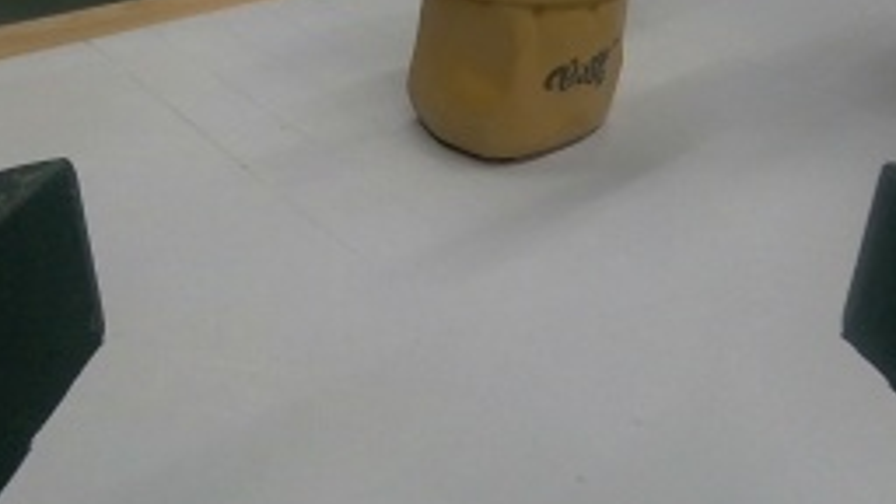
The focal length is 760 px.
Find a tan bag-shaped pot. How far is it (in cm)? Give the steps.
Location: (519, 50)
Edge pixels: (421, 15), (622, 43)
Size in pixels = sqrt((622 - 421)**2 + (43 - 15)**2) = 203 px
Actual size ~ 7.5 cm
Distance = focal length * actual size / size in pixels = 760 * 7.5 / 203 = 28.1 cm
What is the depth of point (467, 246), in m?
0.244
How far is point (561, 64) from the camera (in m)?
0.267
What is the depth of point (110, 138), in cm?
29.2
